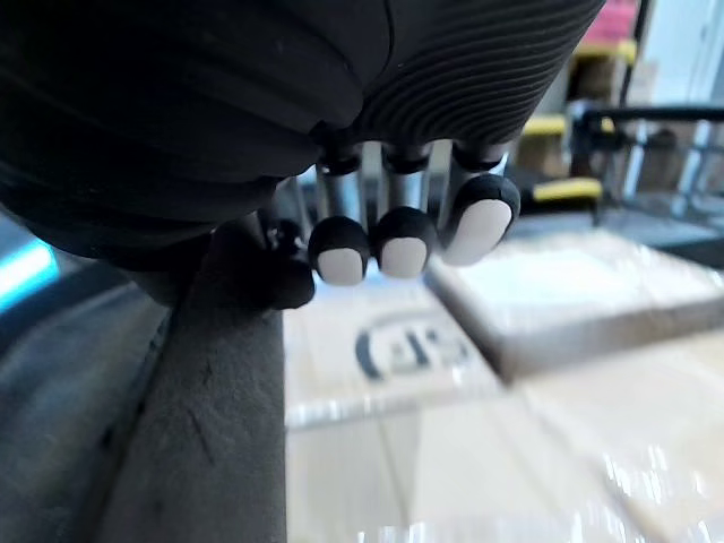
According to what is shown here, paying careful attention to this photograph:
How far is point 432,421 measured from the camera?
0.750 ft

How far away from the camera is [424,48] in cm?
7.1

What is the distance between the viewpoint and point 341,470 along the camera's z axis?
0.199 meters

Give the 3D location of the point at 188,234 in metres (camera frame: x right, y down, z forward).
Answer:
(-0.033, -0.010, 0.069)

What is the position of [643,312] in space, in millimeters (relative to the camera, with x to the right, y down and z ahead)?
(271, 26, 318)

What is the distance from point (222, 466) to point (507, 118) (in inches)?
4.17

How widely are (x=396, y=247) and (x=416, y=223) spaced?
0.011m

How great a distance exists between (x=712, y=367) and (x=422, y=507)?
0.266m

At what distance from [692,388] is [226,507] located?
0.326 meters

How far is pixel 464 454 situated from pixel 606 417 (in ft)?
0.340

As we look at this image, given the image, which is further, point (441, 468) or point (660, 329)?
point (660, 329)

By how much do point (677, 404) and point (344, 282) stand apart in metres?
0.269

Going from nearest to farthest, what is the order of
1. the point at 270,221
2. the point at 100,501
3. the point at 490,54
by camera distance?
the point at 100,501 → the point at 490,54 → the point at 270,221

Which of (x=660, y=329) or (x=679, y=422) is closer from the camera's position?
(x=679, y=422)

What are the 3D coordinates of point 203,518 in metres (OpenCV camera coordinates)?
(-0.028, 0.044, 0.064)

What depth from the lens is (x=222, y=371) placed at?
0.245 ft

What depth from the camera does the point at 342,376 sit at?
0.272m

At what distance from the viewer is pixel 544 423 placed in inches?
8.79

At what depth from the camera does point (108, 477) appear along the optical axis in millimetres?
49

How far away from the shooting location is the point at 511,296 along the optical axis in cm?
33.2

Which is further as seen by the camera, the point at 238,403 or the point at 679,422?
the point at 679,422

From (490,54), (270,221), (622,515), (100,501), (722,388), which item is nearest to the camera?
(100,501)

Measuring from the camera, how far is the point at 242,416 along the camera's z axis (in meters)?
0.078
